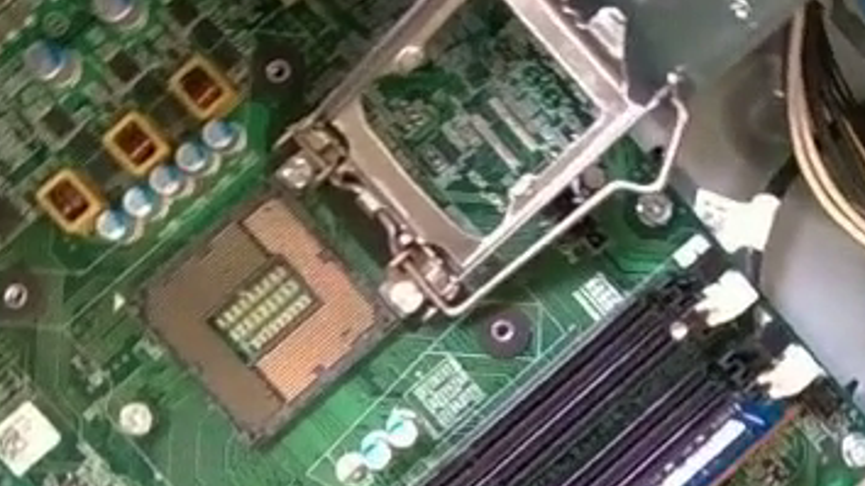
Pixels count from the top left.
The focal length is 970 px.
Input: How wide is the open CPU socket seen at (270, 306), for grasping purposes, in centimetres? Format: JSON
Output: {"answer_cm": 3.9}
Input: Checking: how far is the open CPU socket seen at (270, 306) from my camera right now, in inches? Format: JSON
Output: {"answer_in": 8.3}
